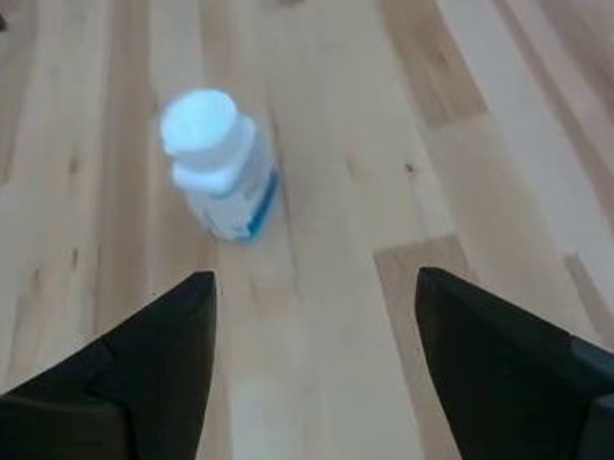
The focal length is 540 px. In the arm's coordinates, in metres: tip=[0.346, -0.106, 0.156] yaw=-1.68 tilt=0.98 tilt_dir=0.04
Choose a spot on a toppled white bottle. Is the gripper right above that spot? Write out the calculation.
Toppled white bottle: pixel (225, 172)
Where the gripper would land: (369, 447)
Gap right in the picture ≈ -0.054 m
Gap up in the picture ≈ 0.118 m
Picture right, in the arm's axes = (cos(yaw), sin(yaw)) = (cos(-1.68), sin(-1.68)) = (-0.109, -0.994)
Picture up, in the arm's axes = (-sin(yaw), cos(yaw)) = (0.994, -0.109)
Move = gap right × picture right + gap up × picture up = -0.054 × (-0.109, -0.994) + 0.118 × (0.994, -0.109) = (0.123, 0.041) m
Goal = tip + move = (0.346, -0.106) + (0.123, 0.041) = (0.469, -0.065) m
Length of the move = √(0.123² + 0.041²) = 0.130 m
Lined up (within 0.02 m)? 0.130 ≥ 0.02, so no
